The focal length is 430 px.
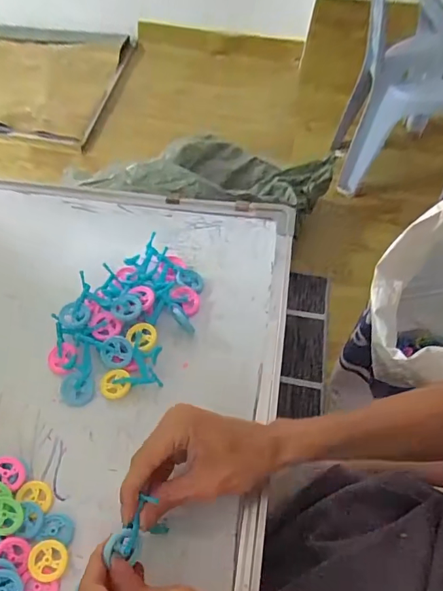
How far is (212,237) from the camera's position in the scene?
53.5 centimetres

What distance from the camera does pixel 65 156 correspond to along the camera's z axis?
1.564 m

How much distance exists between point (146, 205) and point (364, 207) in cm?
106.0

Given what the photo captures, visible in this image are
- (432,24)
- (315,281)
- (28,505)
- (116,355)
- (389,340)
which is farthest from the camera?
(432,24)

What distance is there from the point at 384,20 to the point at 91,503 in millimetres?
1531

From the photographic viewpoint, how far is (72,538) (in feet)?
0.901

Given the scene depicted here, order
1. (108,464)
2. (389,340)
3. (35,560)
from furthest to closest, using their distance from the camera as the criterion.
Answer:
(389,340) → (108,464) → (35,560)

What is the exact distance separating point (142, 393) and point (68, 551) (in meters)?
0.152

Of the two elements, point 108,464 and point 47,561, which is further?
point 108,464

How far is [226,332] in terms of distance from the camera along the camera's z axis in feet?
1.451

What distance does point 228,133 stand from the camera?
1.867m

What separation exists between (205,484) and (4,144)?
1.579 metres

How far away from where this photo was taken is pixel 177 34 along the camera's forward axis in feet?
5.891

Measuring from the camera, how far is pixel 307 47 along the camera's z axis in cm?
170.7

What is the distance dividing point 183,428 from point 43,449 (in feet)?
0.456

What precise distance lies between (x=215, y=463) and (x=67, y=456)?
0.461 ft

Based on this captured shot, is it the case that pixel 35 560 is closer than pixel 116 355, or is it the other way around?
pixel 35 560

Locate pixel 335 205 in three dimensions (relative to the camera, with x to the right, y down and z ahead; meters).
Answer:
(0.302, -0.216, 1.459)

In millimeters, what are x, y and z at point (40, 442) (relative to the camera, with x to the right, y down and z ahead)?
(-156, 123, 331)

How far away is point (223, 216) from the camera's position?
21.93 inches

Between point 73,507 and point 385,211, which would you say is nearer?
point 73,507

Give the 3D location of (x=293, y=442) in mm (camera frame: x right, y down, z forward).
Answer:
(49, 106, 300)

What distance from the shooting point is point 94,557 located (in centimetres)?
22.5
